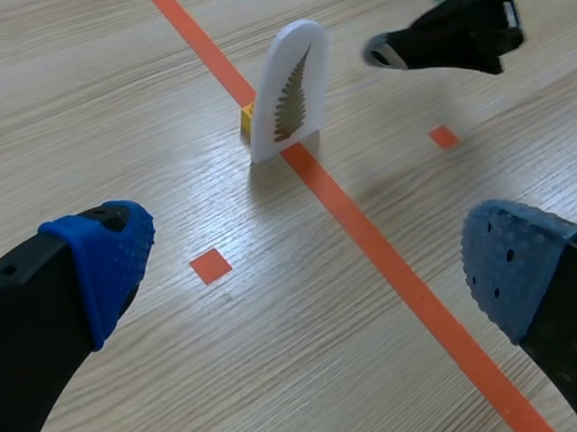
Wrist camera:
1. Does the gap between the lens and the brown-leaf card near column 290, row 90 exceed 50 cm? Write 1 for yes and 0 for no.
0
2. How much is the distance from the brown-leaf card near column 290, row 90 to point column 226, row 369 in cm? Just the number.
17.8
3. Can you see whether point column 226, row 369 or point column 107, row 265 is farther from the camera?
point column 226, row 369
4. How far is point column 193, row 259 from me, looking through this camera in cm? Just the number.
30.8
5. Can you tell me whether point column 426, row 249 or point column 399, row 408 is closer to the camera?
point column 399, row 408
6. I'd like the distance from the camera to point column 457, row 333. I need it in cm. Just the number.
30.2
